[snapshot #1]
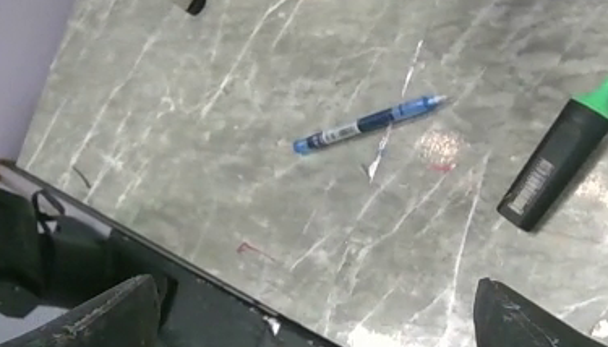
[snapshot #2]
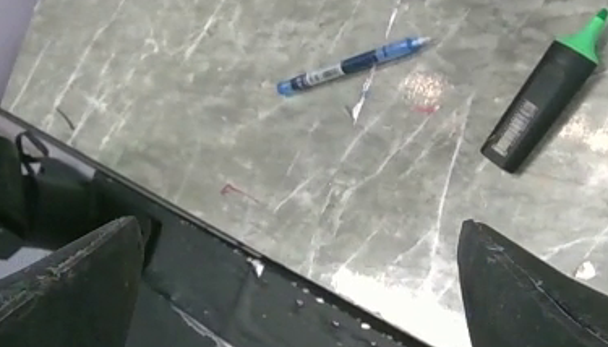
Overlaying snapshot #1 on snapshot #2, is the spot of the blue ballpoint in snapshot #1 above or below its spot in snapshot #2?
below
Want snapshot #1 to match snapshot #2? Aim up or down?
down
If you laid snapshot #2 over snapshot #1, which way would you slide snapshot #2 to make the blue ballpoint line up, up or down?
down
